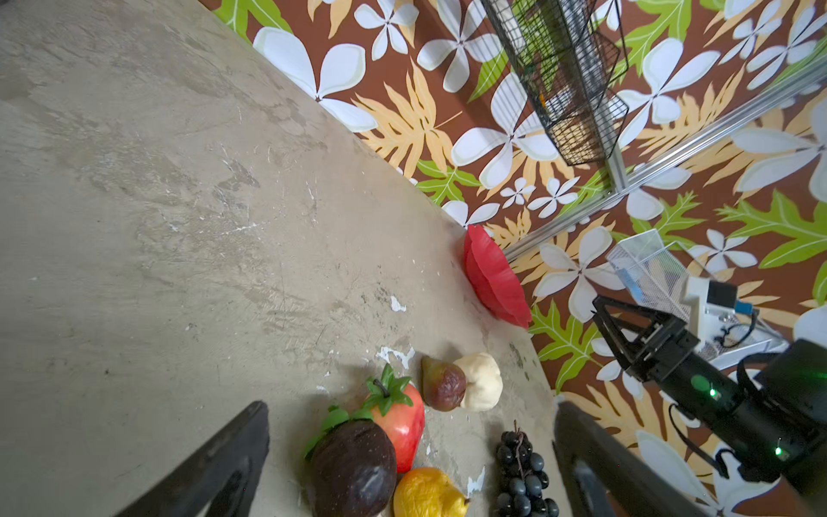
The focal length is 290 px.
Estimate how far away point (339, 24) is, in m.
0.449
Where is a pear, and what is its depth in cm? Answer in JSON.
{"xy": [443, 375], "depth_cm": 32.0}
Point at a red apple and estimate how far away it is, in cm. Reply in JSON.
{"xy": [394, 404], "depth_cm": 23.8}
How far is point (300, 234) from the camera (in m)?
0.310
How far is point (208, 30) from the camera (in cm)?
35.7
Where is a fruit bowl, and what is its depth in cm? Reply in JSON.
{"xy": [495, 298], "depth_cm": 58.5}
